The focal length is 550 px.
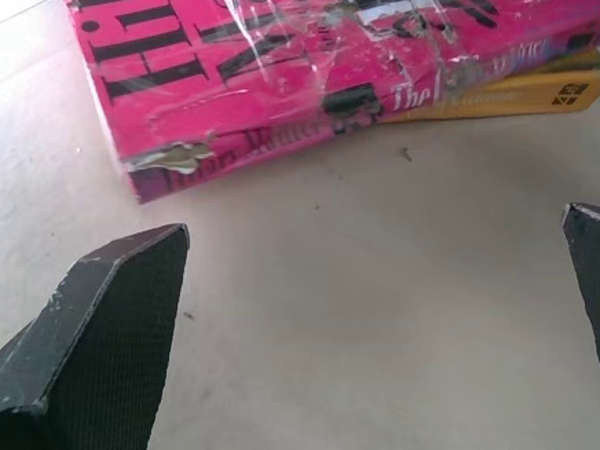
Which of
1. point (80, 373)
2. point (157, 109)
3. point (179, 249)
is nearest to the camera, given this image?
point (80, 373)

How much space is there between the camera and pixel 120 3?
0.603 ft

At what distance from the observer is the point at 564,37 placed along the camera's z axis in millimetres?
193

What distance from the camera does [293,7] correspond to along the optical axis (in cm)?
18.4

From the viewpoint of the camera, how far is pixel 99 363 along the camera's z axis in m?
0.068

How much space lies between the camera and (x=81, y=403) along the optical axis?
6.4 cm

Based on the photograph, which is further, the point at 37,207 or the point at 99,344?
the point at 37,207

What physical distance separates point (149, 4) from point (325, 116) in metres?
0.073

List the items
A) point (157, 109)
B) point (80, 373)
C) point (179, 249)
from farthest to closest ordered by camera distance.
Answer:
point (157, 109) → point (179, 249) → point (80, 373)

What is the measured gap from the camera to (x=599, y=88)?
22.6 cm

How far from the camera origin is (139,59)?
6.77 inches

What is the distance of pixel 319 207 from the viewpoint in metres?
0.196

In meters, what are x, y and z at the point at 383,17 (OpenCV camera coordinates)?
(0.029, -0.072, 0.184)

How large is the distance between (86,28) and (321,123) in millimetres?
83

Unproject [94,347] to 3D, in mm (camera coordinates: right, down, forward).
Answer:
(-25, 15, 67)

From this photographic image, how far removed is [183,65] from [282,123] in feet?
0.122

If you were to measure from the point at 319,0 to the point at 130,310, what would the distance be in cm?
14.6

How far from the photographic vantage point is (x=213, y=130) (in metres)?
0.161

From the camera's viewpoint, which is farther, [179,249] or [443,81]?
[443,81]

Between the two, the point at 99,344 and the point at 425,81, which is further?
the point at 425,81

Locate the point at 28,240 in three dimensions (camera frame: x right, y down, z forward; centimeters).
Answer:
(-9.0, 0.5, 18.3)

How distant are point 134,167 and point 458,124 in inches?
5.40

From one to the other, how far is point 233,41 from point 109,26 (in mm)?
41
